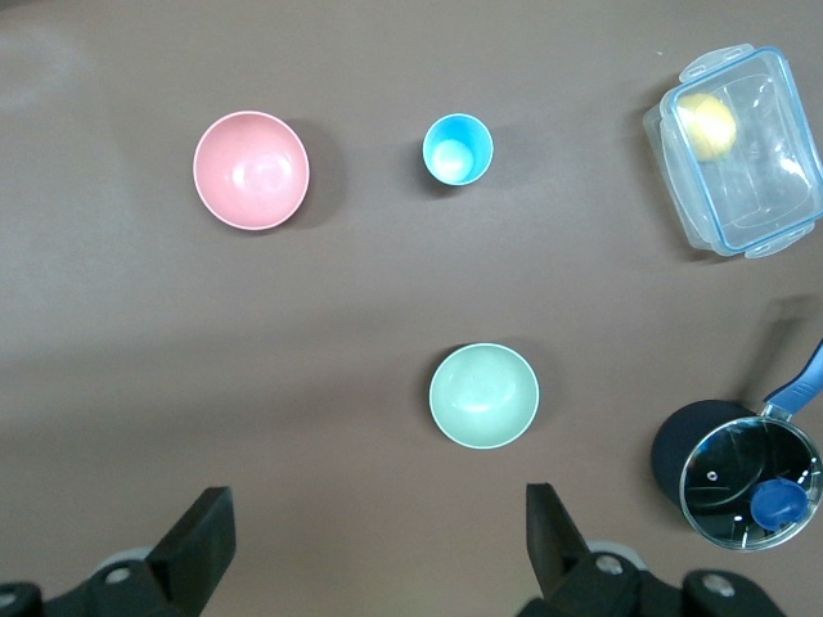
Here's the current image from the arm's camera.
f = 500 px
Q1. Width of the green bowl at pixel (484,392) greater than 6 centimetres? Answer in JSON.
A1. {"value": true}

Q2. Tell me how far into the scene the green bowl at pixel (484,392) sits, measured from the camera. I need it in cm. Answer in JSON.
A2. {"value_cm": 66}

